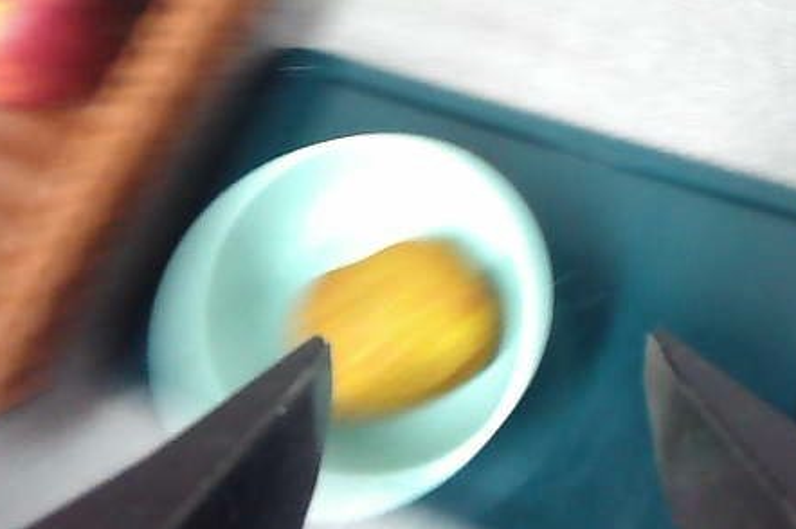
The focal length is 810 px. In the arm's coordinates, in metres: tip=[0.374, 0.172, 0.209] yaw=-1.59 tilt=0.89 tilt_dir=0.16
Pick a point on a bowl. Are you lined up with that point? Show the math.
Bowl: at (245, 276)
Spot straight below the gripper: (593, 498)
Offset right in the picture ~ -0.113 m
Offset up in the picture ~ 0.068 m
Picture right, in the arm's axes = (cos(yaw), sin(yaw)) = (cos(-1.59), sin(-1.59)) = (-0.019, -1.000)
Picture up, in the arm's axes = (-sin(yaw), cos(yaw)) = (1.000, -0.019)
Move = offset right * picture right + offset up * picture up = -0.113 * (-0.019, -1.000) + 0.068 * (1.000, -0.019) = (0.070, 0.112) m
Target = tip + move = (0.374, 0.172) + (0.070, 0.112) = (0.444, 0.284) m
Length of the move = sqrt(0.070**2 + 0.112**2) = 0.132 m
Lined up (within 0.02 m)? 0.132 >= 0.02, so no
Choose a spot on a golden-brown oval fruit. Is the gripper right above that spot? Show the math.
Golden-brown oval fruit: at (398, 324)
Spot straight below the gripper: (593, 498)
Offset right in the picture ~ -0.055 m
Offset up in the picture ~ 0.046 m
Picture right, in the arm's axes = (cos(yaw), sin(yaw)) = (cos(-1.59), sin(-1.59)) = (-0.019, -1.000)
Picture up, in the arm's axes = (-sin(yaw), cos(yaw)) = (1.000, -0.019)
Move = offset right * picture right + offset up * picture up = -0.055 * (-0.019, -1.000) + 0.046 * (1.000, -0.019) = (0.047, 0.054) m
Target = tip + move = (0.374, 0.172) + (0.047, 0.054) = (0.421, 0.226) m
Length of the move = sqrt(0.047**2 + 0.054**2) = 0.072 m
Lined up (within 0.02 m)? 0.072 >= 0.02, so no
